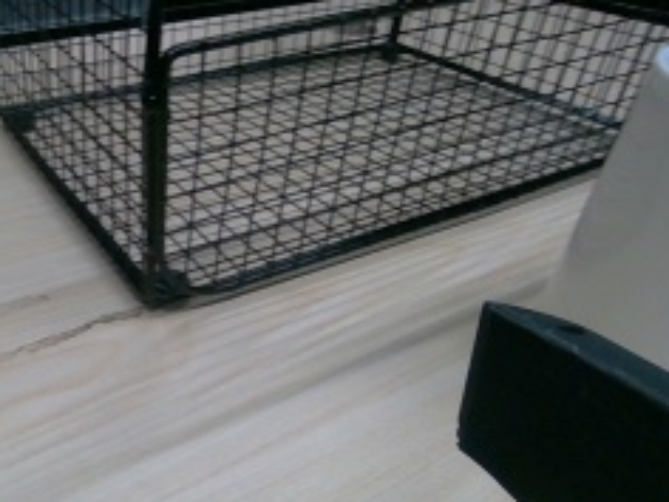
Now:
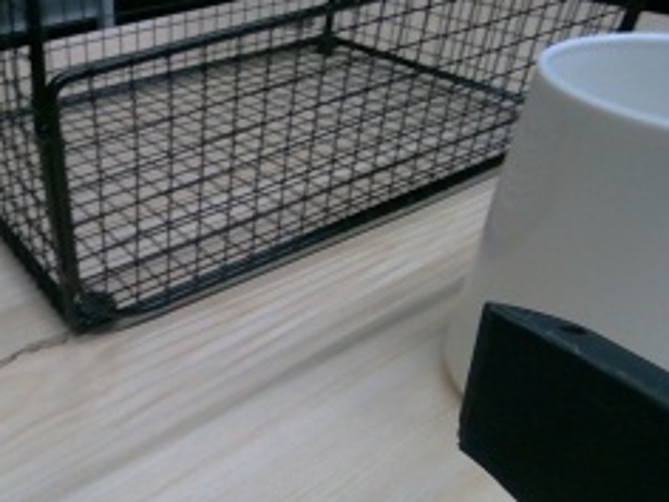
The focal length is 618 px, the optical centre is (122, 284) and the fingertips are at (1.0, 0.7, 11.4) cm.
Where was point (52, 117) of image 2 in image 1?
[161, 88]
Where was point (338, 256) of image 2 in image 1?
[409, 254]
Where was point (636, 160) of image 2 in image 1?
out of view
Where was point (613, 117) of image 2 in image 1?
out of view
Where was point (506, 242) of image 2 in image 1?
[595, 250]
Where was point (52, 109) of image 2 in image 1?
[162, 80]
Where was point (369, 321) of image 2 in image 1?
[442, 317]
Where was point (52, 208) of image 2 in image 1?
[146, 182]
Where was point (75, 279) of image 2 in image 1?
[160, 253]
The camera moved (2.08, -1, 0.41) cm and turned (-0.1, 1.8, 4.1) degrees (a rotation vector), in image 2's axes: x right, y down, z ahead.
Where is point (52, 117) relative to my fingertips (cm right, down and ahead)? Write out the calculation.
In image 1: (161, 88)
Lens distortion: small
Corrected for the turn = (161, 88) rotated by (0.1, -1.8, -4.1) degrees = (127, 85)
Disparity in x = 127 - 52 = 75 px
Pixels from centre = 127 - 122 = 5 px
Depth = (focal length * move right - pixels from centre * move ahead) / disparity = (618 * 2.08 - 5 * 0.41) / 75 = (1285.44 - 2.05) / 75 = 1283.39 / 75 = 17.1 cm
Right of the camera = (x - centre x) * depth / focal length = (52 - 122) * 17.1 / 618 = -1.9 cm
Down from the camera = (y - centre y) * depth / focal length = (117 - 284) * 17.1 / 618 = -4.6 cm
Offset = (right, down, depth) - fingertips = (-1.9, -4.6, 17.1) - (1.0, 0.7, 11.4) = (-2.9, -5.3, 5.7) cm
Between the fingers? no
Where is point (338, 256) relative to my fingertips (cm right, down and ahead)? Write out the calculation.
In image 1: (409, 254)
Lens distortion: small
Corrected for the turn = (409, 254) rotated by (0.1, -1.8, -4.1) degrees = (383, 234)
Disparity in x = 383 - 338 = 45 px
Pixels from centre = 383 - 122 = 261 px
Depth = (focal length * move right - pixels from centre * move ahead) / disparity = (618 * 2.08 - 261 * 0.41) / 45 = (1285.44 - 107.01) / 45 = 1178.43 / 45 = 26.2 cm
Right of the camera = (x - centre x) * depth / focal length = (338 - 122) * 26.2 / 618 = 9.2 cm
Down from the camera = (y - centre y) * depth / focal length = (256 - 284) * 26.2 / 618 = -1.2 cm
Offset = (right, down, depth) - fingertips = (9.2, -1.2, 26.2) - (1.0, 0.7, 11.4) = (8.2, -1.9, 14.8) cm
Between the fingers? no
